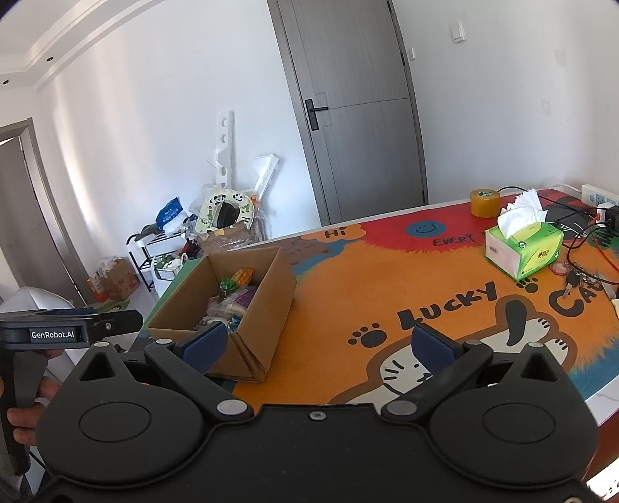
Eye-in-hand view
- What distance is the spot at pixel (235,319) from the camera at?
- The spot at pixel (235,319) sits about 13.9 inches away.
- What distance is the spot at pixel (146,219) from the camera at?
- The spot at pixel (146,219) sits about 81.6 inches away.
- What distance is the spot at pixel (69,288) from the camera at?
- The spot at pixel (69,288) sits about 79.8 inches away.
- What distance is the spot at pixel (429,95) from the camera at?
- The spot at pixel (429,95) sits about 58.3 inches away.
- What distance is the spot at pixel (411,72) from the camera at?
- The spot at pixel (411,72) sits about 63.3 inches away.
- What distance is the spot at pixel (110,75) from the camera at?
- The spot at pixel (110,75) sits about 58.5 inches away.
